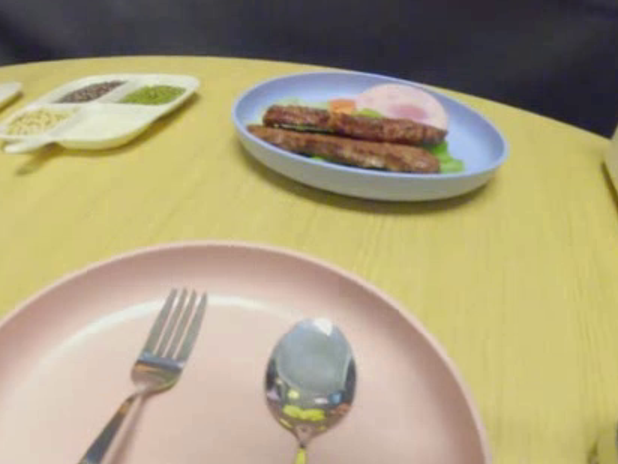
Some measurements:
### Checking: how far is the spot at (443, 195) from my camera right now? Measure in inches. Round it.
12

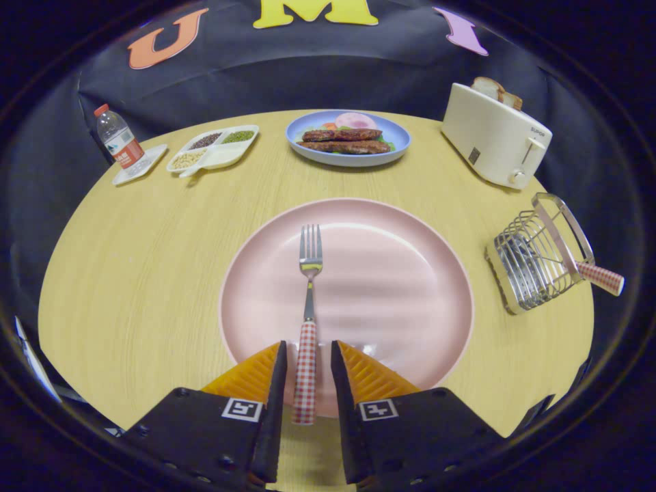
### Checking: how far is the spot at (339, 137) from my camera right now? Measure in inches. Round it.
11

